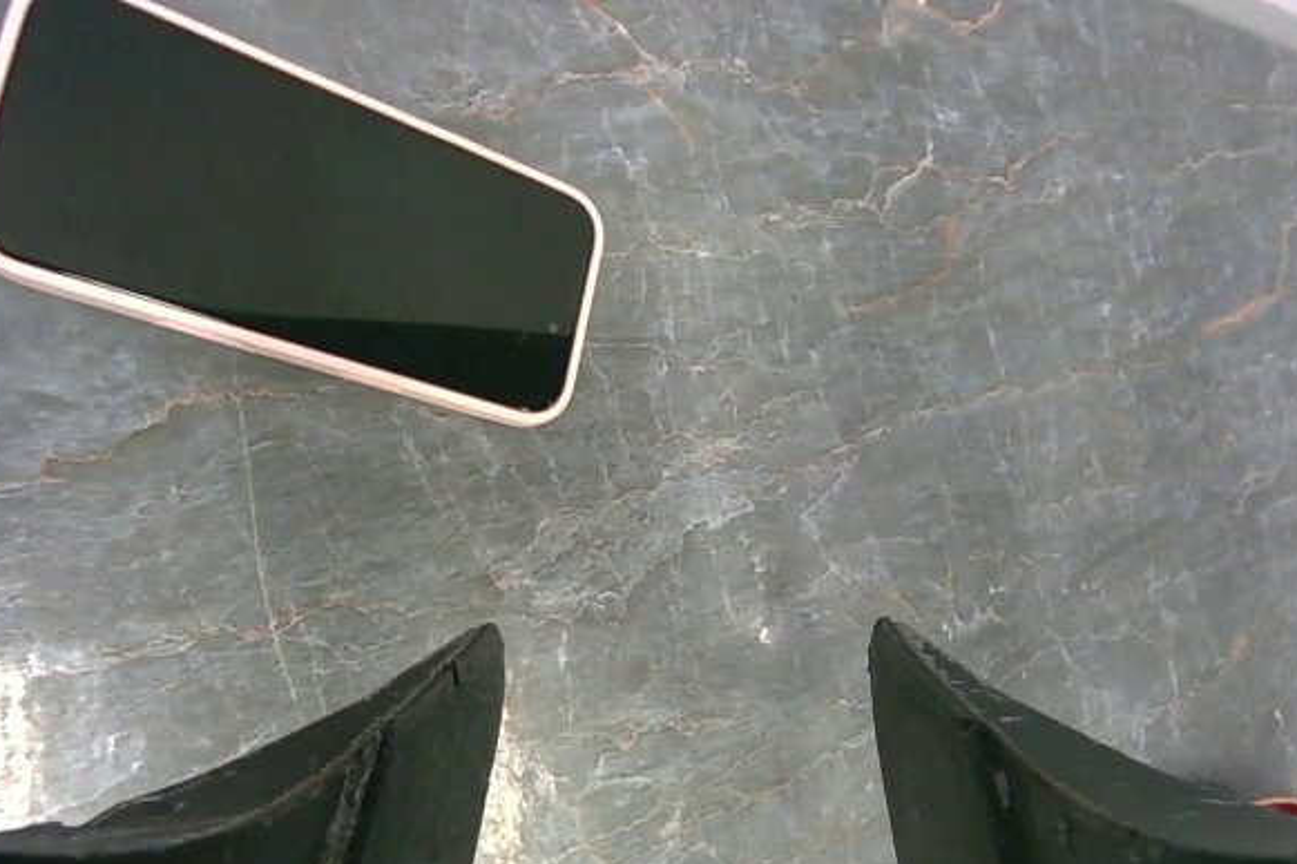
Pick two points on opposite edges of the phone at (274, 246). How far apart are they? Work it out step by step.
Actual span ≈ 7.6 cm
Edge pixels: (244, 349), (324, 79)
Span in the image = sqrt((324 - 244)^2 + (349 - 79)^2) = 282 px
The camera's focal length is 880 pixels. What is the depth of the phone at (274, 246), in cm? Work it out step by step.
Distance = focal length * actual span / span in the image = 880 * 7.6 / 282 = 23.7 cm
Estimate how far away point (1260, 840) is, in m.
0.063
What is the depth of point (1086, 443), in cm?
40.4
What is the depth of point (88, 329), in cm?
21.6
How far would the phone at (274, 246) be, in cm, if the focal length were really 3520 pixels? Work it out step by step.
Distance = focal length * actual span / span in the image = 3520 * 7.6 / 282 = 94.9 cm
